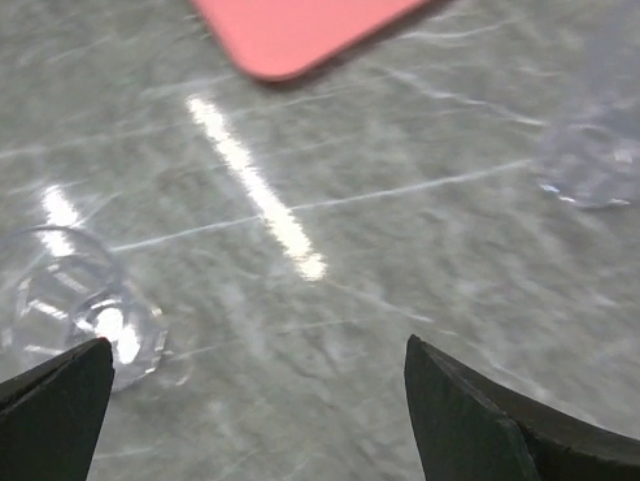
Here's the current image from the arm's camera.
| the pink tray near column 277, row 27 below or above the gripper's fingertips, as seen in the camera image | above |
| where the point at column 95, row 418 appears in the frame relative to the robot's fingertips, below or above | below |
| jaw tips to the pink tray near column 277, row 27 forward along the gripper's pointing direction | 278 mm |
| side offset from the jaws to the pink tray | right 6 mm |
